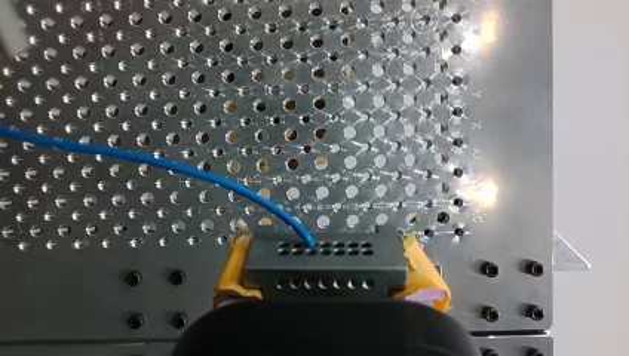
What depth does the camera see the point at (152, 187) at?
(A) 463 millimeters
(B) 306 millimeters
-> B
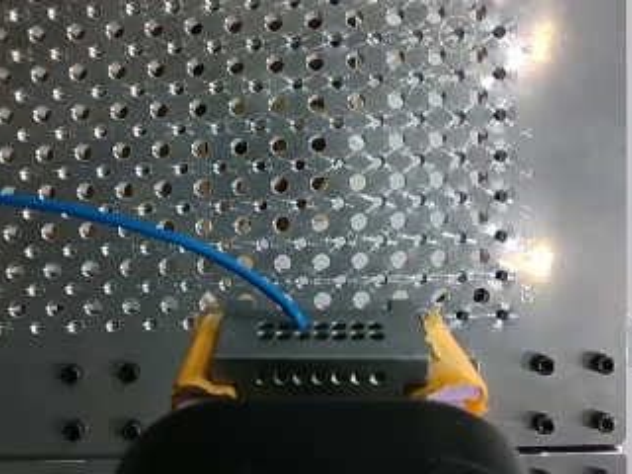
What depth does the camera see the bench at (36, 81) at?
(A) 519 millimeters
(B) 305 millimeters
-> B
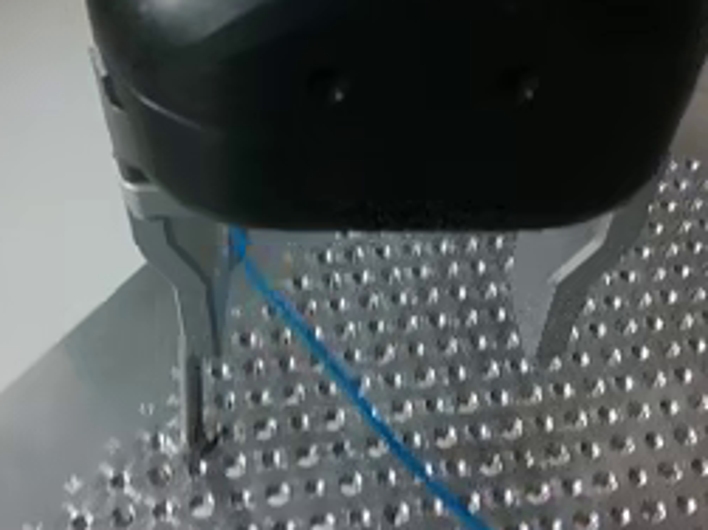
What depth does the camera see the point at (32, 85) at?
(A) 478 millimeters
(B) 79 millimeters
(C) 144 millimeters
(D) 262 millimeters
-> A
